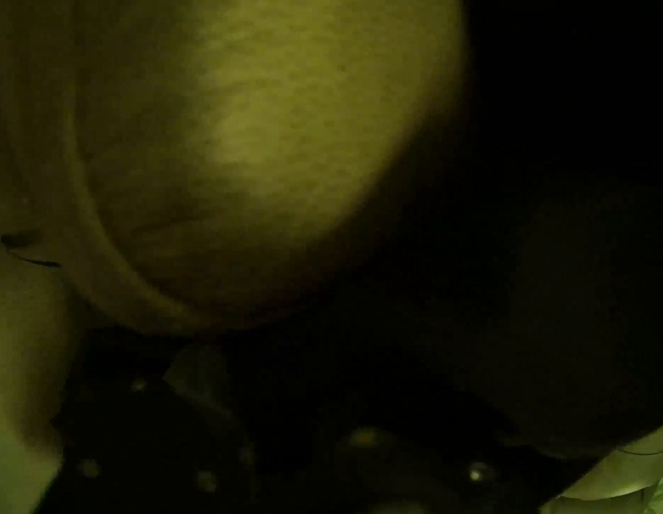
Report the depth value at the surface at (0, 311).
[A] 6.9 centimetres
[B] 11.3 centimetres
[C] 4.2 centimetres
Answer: B
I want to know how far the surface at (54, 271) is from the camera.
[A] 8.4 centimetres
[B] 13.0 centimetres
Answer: B
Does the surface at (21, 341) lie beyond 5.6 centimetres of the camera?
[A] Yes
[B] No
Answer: A
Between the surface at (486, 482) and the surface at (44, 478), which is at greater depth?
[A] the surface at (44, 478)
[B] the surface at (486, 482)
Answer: A
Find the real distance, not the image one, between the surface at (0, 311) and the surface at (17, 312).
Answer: 0.7 centimetres
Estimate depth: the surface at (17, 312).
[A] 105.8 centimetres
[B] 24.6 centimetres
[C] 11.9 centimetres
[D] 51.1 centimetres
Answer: C
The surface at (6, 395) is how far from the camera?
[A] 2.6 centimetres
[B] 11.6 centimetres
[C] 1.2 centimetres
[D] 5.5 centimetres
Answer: B
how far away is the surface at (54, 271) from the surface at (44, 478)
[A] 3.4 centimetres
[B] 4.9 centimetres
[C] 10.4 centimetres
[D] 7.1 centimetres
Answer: C
